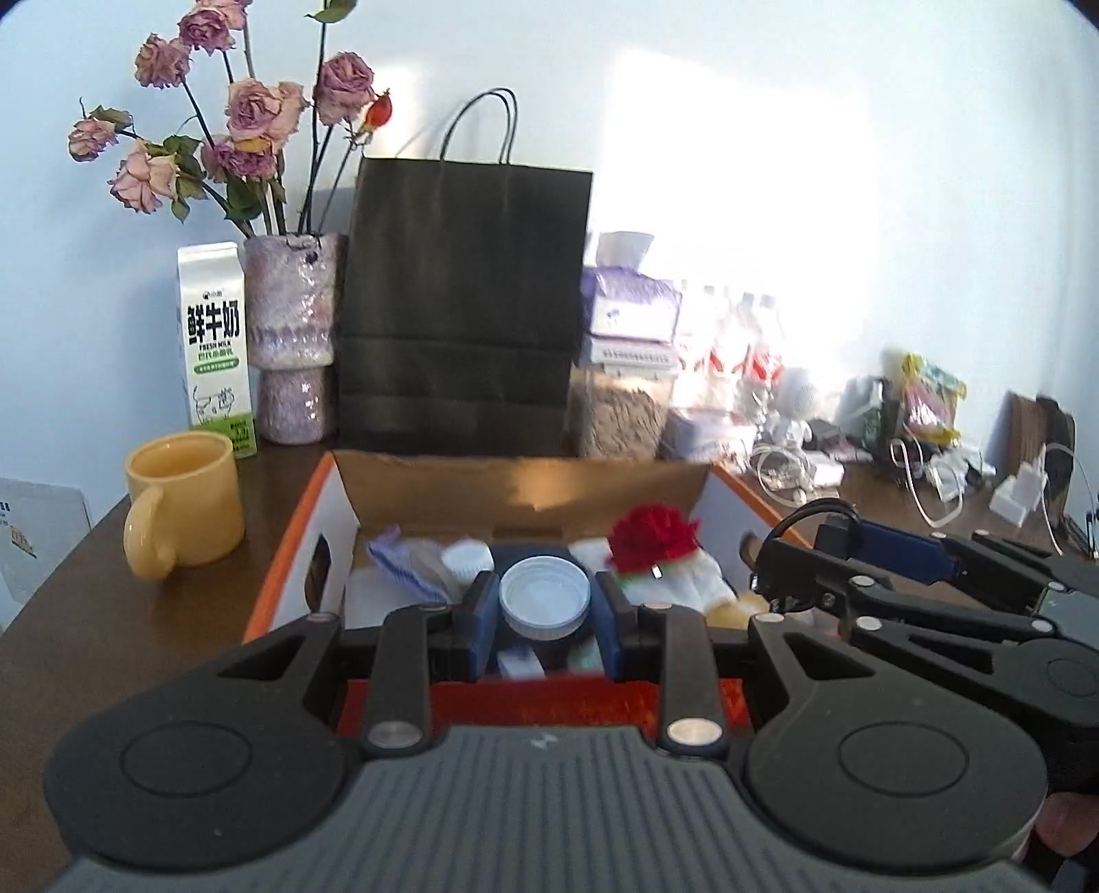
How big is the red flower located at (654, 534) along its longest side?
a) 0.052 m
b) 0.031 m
a)
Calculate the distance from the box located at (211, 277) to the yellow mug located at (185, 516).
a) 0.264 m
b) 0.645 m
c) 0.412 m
a)
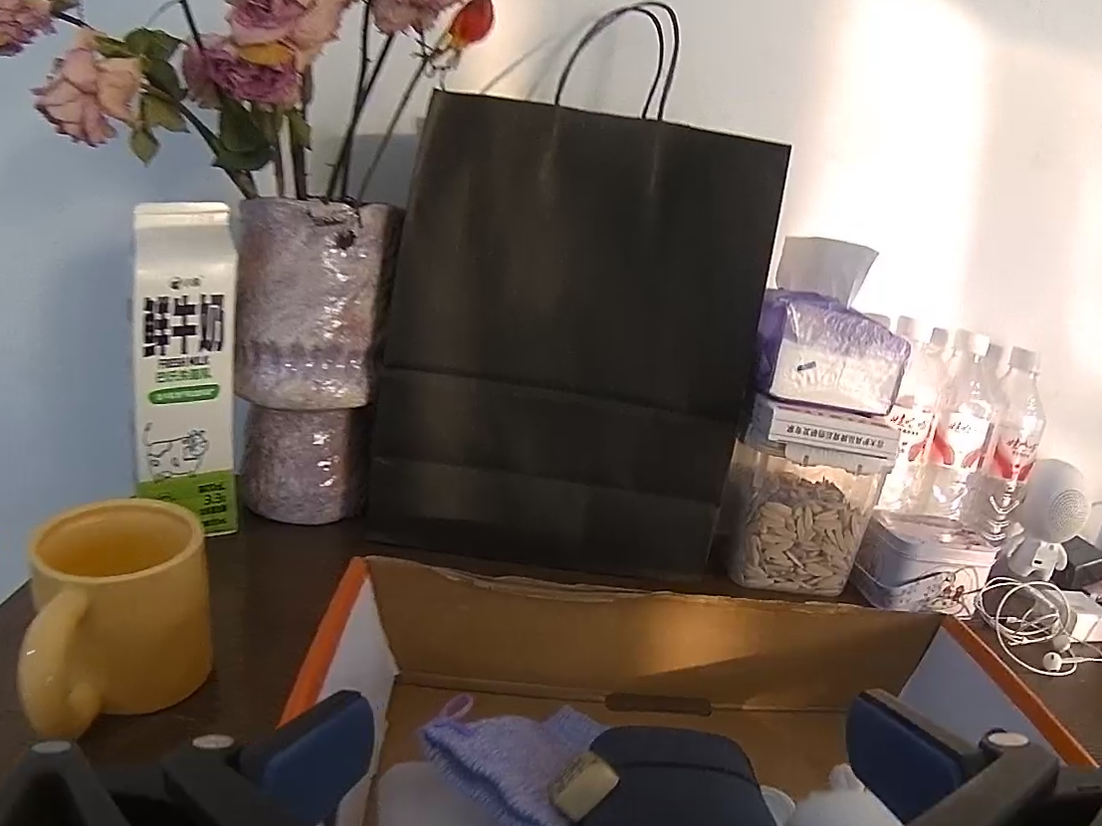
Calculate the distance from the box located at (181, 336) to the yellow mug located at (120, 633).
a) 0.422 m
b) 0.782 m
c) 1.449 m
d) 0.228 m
d)
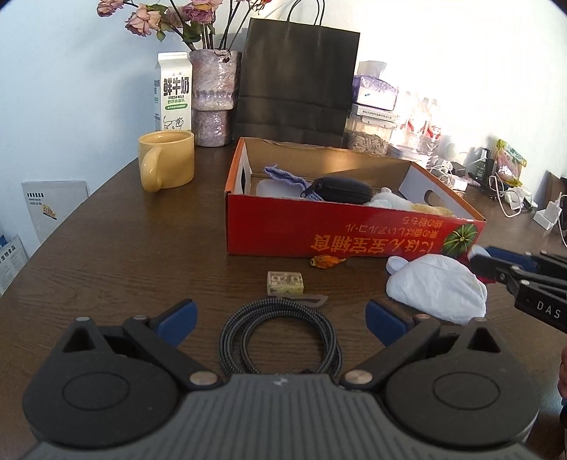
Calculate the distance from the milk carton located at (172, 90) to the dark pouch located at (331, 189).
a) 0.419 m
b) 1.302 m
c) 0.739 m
a)
